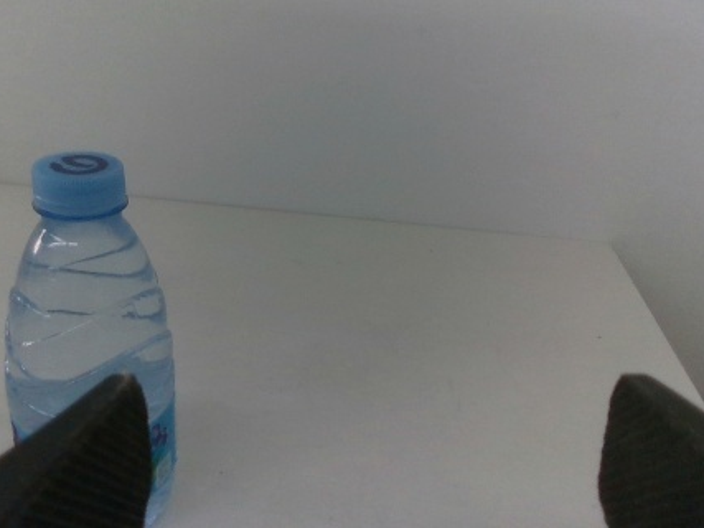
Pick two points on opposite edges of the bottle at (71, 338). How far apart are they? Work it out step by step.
Actual size ≈ 6.1 cm
Edges: (5, 340), (169, 337)
Apparent size = √((169 - 5)² + (340 - 337)²) = 164 px
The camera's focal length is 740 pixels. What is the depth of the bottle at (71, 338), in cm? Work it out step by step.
Depth = focal length · actual size / apparent size = 740 · 6.1 / 164 = 27.5 cm
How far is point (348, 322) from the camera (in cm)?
50.0
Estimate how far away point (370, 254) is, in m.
0.597
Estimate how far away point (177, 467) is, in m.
0.362
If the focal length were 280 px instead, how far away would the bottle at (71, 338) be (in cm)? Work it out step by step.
Depth = focal length · actual size / apparent size = 280 · 6.1 / 164 = 10.4 cm
